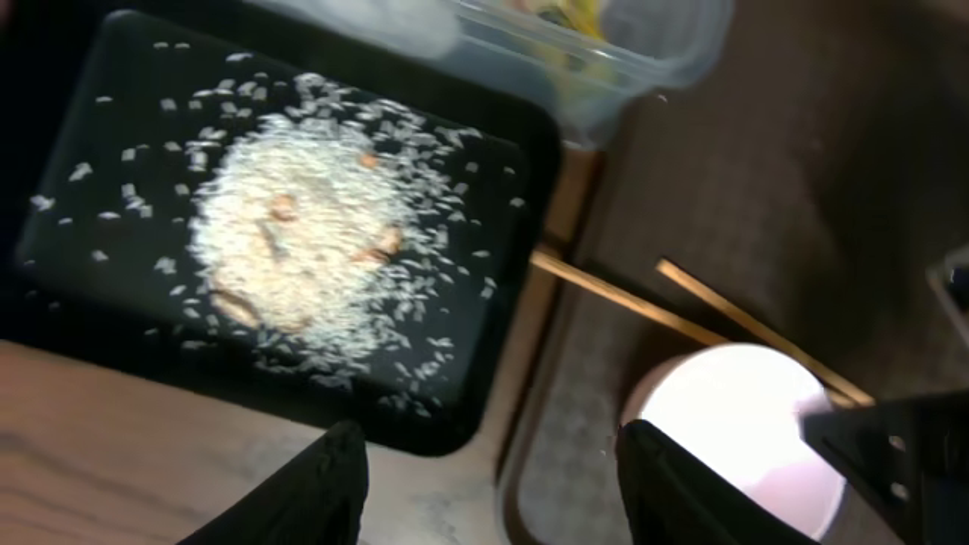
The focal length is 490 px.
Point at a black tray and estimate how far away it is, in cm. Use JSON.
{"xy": [85, 305], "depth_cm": 26.0}
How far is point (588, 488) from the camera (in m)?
0.291
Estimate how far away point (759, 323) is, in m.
0.305
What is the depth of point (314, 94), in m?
0.278
